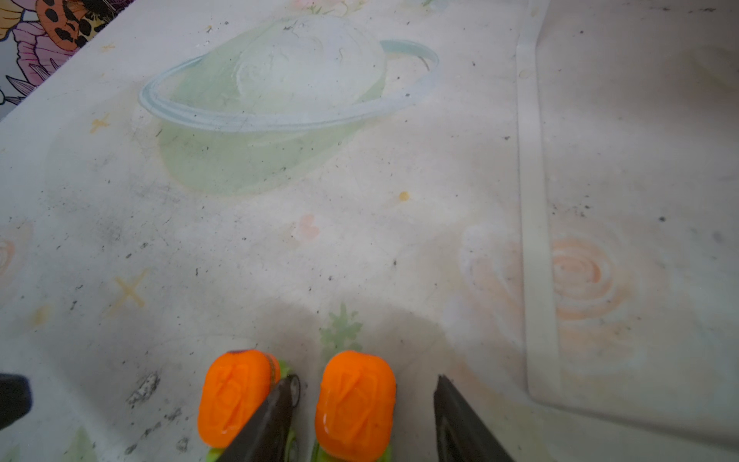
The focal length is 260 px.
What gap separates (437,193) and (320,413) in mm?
115

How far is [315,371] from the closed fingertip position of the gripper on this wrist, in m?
0.036

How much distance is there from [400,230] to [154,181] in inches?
7.50

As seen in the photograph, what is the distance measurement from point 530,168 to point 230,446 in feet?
0.559

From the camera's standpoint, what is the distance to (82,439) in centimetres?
13.1

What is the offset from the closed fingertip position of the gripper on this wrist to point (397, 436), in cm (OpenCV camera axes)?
(1.6, 2.4, 1.3)

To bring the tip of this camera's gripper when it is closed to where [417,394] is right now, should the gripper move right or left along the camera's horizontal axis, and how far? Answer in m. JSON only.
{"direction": "right", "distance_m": 0.025}

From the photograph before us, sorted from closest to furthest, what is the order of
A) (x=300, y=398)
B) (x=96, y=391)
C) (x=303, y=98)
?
(x=300, y=398) → (x=96, y=391) → (x=303, y=98)

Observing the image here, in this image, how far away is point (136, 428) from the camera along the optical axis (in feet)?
0.421

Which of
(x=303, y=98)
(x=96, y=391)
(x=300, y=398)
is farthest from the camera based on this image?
(x=303, y=98)

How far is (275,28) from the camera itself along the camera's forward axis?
25.0cm

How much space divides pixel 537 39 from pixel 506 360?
20.1 centimetres

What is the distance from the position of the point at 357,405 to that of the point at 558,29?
25.2 cm

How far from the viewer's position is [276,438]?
76 millimetres

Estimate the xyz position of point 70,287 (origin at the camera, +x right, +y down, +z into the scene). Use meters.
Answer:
(-0.194, 0.026, 0.172)

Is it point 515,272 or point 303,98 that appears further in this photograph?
point 303,98

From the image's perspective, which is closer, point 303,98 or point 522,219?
point 522,219

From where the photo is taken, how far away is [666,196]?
0.407 ft

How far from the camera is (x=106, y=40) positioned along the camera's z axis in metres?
0.310

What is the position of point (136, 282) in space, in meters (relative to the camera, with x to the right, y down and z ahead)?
(-0.142, 0.022, 0.163)

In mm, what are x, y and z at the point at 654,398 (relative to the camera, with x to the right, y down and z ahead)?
(110, 54, 97)

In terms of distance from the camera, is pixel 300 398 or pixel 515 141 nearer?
pixel 300 398

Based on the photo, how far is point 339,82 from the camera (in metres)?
0.201

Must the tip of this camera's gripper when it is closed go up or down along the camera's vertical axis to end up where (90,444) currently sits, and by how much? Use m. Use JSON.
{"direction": "down", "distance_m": 0.044}

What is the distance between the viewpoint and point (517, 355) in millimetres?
110

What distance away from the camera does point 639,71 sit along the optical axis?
0.154 metres

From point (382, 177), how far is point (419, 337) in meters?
0.089
